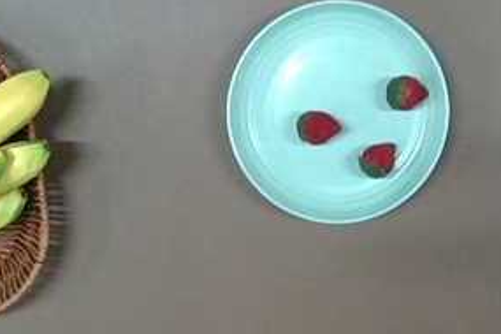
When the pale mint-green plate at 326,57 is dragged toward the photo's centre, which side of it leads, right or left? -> left
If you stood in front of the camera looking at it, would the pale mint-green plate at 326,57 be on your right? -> no
